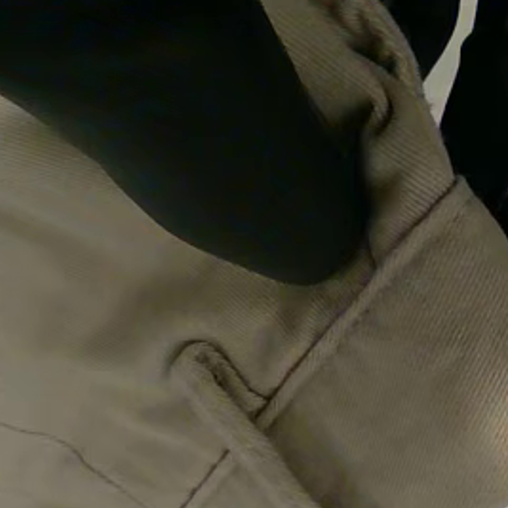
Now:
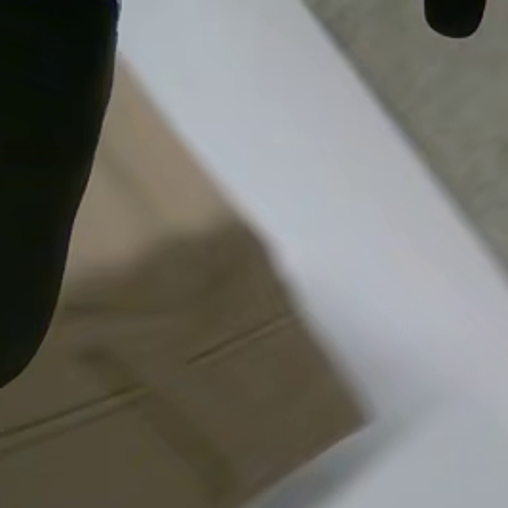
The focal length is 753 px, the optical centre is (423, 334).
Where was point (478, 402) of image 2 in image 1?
out of view
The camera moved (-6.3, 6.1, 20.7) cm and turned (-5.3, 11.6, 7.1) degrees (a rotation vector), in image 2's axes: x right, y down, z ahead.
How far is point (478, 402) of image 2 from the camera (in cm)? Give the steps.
Match in image 1: out of view, so can't triangulate
Estimated depth ≈ 41.3 cm
